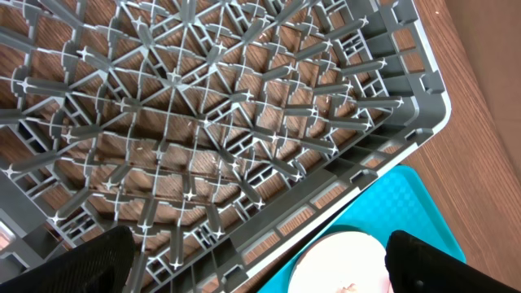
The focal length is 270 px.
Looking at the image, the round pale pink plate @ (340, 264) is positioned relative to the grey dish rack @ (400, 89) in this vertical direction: down.
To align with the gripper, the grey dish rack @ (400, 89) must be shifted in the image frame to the left.
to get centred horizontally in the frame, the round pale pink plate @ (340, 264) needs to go left.
